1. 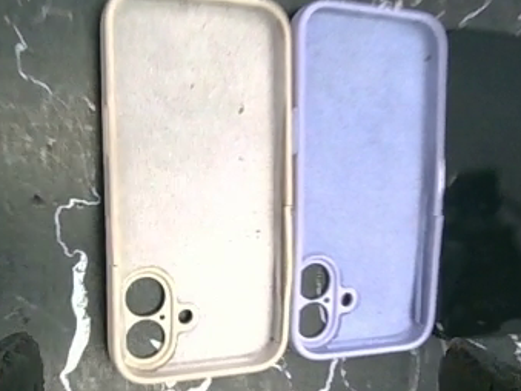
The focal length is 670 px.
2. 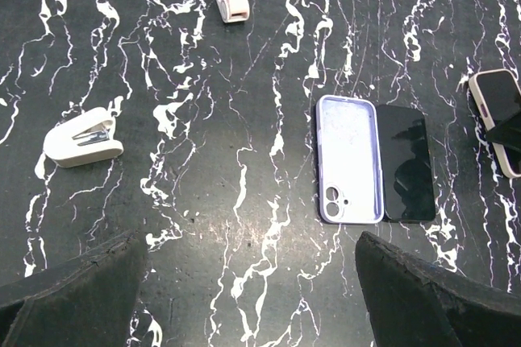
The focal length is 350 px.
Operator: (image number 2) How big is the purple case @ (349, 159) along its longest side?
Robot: 15.3 centimeters.
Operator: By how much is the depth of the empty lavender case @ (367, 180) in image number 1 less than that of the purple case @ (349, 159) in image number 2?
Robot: 10.9 centimeters.
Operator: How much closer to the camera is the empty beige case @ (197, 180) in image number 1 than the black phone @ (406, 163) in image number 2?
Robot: 15.3 centimeters.
